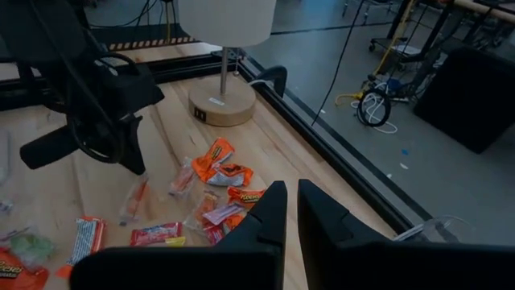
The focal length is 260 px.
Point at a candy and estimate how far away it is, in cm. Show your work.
Pixel: (153, 234)
Edge pixels: (130, 239), (181, 229)
Apparent size = √((181 - 130)² + (239 - 229)²) = 52 px
Actual size ≈ 6.4 cm
Depth = focal length × actual size / apparent size = 260 × 6.4 / 52 = 32.0 cm
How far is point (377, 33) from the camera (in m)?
3.68
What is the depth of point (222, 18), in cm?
38.1
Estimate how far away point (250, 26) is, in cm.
39.6
